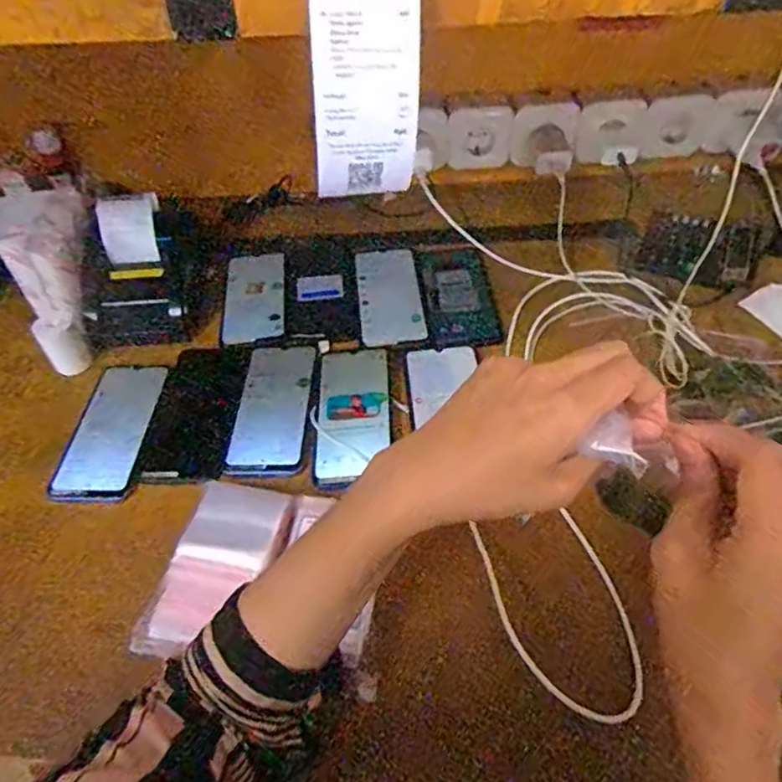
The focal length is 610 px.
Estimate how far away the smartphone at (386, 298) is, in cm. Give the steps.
Edge pixels: (387, 250), (396, 344)
Physical size across the view ≈ 11.1 cm
Size in pixels = √((396 − 387)² + (344 − 250)²) = 94 px
Depth = focal length × physical size / size in pixels = 610 × 11.1 / 94 = 72.0 cm
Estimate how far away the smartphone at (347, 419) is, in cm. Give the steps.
Edge pixels: (357, 351), (350, 483)
Physical size across the view ≈ 12.9 cm
Size in pixels = √((357 − 350)² + (483 − 351)²) = 132 px
Depth = focal length × physical size / size in pixels = 610 × 12.9 / 132 = 59.6 cm
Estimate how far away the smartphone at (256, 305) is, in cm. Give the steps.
Edge pixels: (252, 255), (252, 342)
Physical size across the view ≈ 10.1 cm
Size in pixels = 342 − 255 = 87 px
Depth = focal length × physical size / size in pixels = 610 × 10.1 / 87 = 70.8 cm
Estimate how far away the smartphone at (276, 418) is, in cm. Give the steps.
Edge pixels: (278, 347), (260, 475)
Physical size across the view ≈ 12.8 cm
Size in pixels = √((278 − 260)² + (475 − 347)²) = 129 px
Depth = focal length × physical size / size in pixels = 610 × 12.8 / 129 = 60.5 cm
